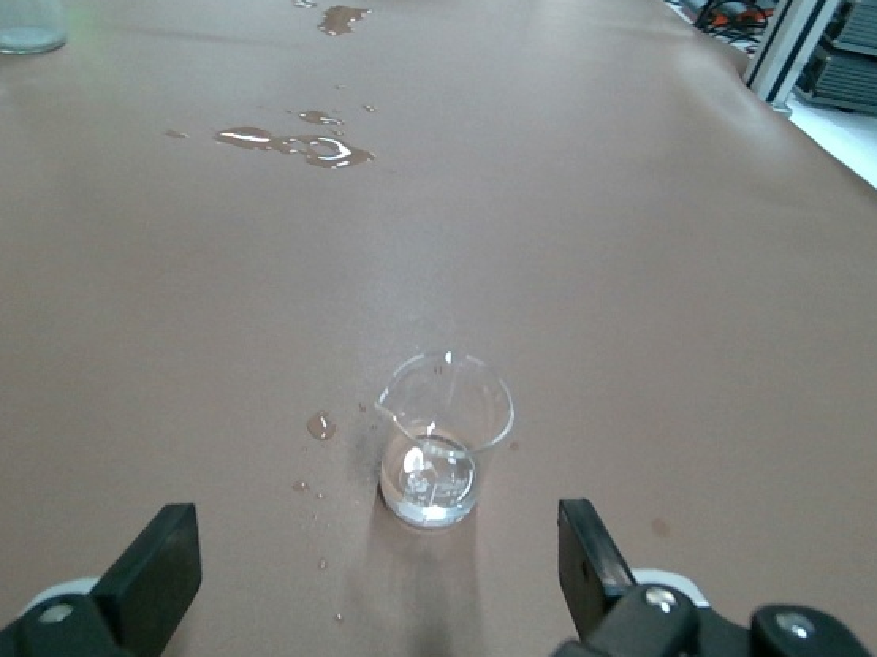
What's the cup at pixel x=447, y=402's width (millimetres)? 52 mm
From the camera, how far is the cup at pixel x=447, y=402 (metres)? 0.313 m
